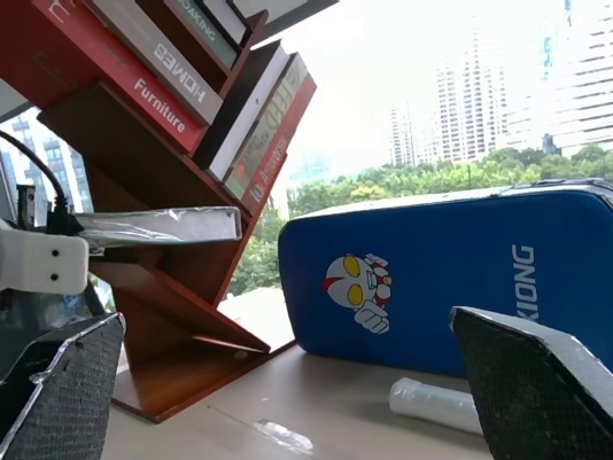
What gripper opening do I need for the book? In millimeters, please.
31 millimeters
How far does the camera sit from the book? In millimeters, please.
405 millimeters
